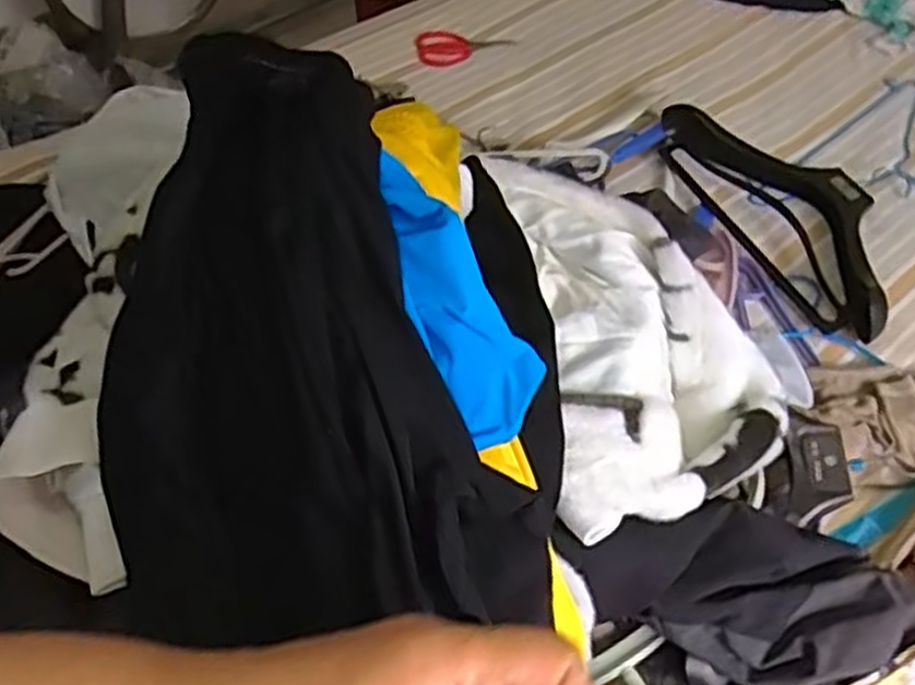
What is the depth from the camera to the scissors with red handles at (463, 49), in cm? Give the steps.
Edge pixels: (413, 43), (516, 43)
Actual size parallel to the image plane ≈ 17.0 cm
Apparent size = 516 − 413 = 103 px
Focal length ≈ 850 px
Distance from the camera = focal length × actual size ÷ apparent size = 850 × 17.0 ÷ 103 = 140.3 cm
